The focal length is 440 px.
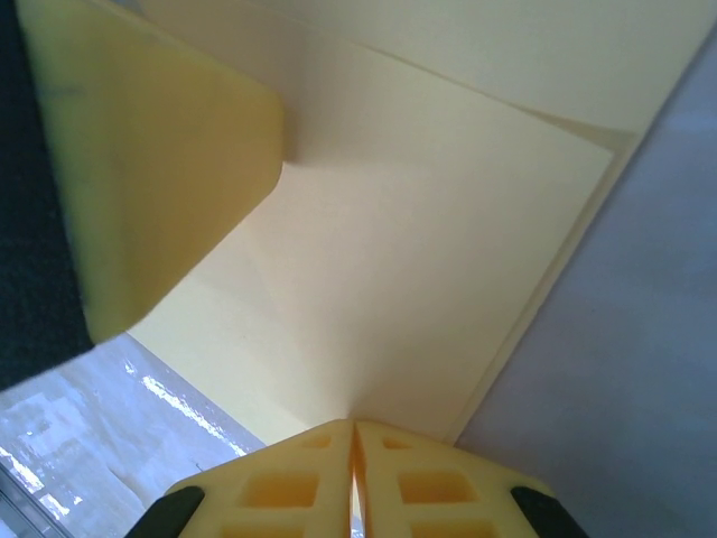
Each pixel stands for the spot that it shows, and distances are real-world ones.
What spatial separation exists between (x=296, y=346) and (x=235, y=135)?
0.156ft

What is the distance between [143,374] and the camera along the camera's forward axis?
5.18 inches

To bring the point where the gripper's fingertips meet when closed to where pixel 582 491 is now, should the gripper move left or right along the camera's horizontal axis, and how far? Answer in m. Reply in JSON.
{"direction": "right", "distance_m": 0.035}

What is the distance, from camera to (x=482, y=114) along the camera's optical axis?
59 mm

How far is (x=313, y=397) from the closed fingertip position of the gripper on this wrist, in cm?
1.4

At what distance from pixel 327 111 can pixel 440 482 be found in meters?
0.063

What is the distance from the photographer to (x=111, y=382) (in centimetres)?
14.5

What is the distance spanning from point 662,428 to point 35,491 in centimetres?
29.7

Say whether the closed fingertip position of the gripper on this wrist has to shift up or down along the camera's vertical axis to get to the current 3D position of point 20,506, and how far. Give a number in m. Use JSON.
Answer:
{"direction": "down", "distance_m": 0.105}

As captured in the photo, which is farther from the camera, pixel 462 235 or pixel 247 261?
pixel 247 261

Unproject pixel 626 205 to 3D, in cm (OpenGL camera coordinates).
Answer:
(3.3, 0.8, -5.4)

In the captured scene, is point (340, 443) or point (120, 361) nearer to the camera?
point (340, 443)

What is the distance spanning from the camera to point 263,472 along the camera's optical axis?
0.069 metres

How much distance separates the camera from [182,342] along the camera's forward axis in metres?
0.115

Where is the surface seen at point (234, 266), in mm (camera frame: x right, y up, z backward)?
(-27, 2, -95)

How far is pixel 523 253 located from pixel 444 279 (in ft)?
0.043

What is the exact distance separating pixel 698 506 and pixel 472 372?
0.116 ft

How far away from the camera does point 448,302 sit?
0.233 ft

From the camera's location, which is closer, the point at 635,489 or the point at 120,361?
the point at 635,489

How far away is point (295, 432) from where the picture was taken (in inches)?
4.03

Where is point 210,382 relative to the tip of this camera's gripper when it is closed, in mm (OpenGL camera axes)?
(-39, 7, -21)

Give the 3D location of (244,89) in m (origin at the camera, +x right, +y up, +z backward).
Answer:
(-0.016, 0.026, -0.061)

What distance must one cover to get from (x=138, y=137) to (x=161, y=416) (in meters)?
0.114

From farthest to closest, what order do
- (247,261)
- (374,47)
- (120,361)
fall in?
(120,361) > (247,261) > (374,47)

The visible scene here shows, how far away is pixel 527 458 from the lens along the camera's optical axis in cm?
7.3

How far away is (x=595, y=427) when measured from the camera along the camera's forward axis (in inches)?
2.57

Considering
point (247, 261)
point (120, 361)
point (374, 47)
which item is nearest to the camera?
point (374, 47)
